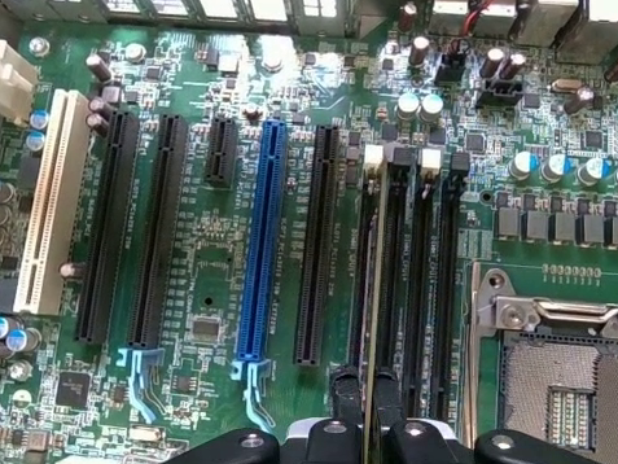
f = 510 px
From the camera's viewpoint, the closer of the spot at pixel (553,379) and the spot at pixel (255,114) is the spot at pixel (553,379).
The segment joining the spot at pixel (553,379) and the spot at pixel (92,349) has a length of 17.1 cm.
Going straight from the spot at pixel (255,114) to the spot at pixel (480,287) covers 11.0 cm.
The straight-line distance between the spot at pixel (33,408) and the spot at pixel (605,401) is 21.0 cm.
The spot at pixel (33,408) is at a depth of 19.1 cm.
